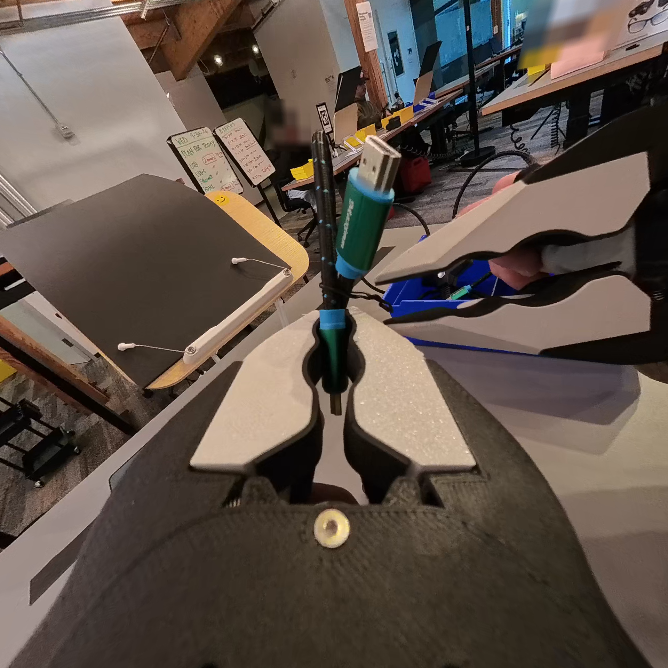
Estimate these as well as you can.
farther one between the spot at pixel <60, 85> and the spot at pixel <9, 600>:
spot at pixel <60, 85>
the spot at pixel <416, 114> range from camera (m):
3.03
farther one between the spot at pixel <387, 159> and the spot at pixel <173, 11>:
spot at pixel <173, 11>
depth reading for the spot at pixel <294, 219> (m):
4.84
